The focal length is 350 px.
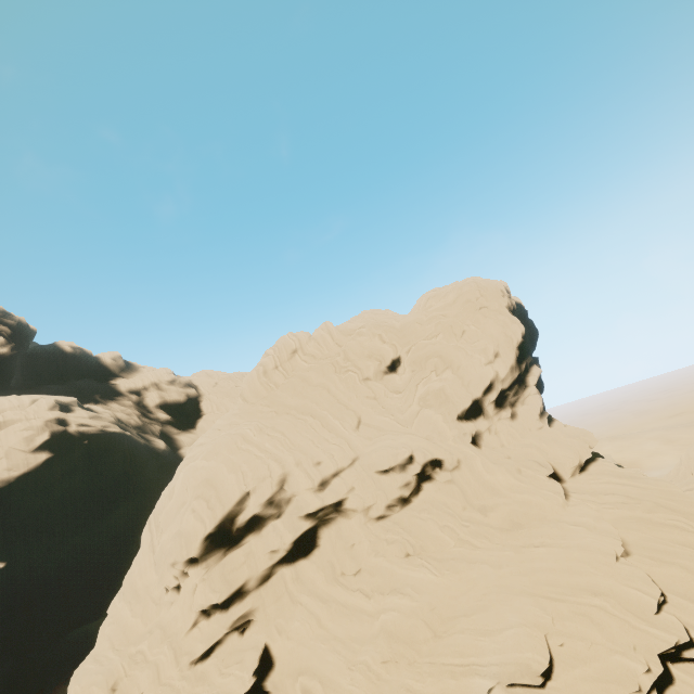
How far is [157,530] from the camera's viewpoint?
3344 cm

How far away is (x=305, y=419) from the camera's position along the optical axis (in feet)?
112

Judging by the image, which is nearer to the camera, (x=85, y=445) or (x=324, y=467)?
(x=324, y=467)

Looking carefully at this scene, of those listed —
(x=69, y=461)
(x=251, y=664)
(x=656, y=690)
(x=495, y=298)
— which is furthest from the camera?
(x=69, y=461)

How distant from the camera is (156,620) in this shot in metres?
29.6

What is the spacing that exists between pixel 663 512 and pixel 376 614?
66.5 feet

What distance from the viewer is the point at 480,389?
3094 cm

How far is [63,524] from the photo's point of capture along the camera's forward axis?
171 ft

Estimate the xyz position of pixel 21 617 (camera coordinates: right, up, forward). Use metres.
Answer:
(-42.49, -35.28, 45.25)

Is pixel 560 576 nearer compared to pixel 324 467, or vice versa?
pixel 560 576

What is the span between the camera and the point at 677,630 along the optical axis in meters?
17.3

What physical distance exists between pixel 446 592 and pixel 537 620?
569 cm

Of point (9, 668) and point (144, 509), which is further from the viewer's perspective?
point (144, 509)

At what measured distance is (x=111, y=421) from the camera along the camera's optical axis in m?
67.0

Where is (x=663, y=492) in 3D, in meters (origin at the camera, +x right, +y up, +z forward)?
(22.15, -10.22, 24.31)

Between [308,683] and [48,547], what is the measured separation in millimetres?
49133

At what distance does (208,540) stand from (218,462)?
5876 mm

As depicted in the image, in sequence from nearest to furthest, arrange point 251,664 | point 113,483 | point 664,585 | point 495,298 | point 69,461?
point 664,585 → point 251,664 → point 495,298 → point 69,461 → point 113,483

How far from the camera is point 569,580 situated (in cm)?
2028

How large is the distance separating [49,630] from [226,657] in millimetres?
39109

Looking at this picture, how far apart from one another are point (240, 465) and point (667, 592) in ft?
93.6

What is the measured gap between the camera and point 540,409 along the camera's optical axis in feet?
104

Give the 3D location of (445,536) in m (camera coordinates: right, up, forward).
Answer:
(7.33, -14.13, 25.91)
